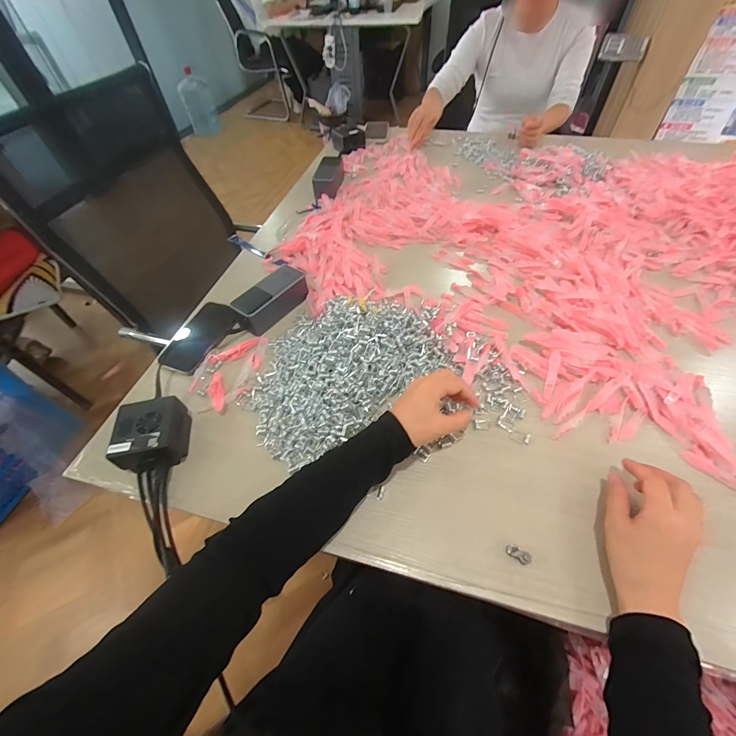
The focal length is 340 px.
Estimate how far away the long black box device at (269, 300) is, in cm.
58.1
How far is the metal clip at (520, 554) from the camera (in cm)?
35.6
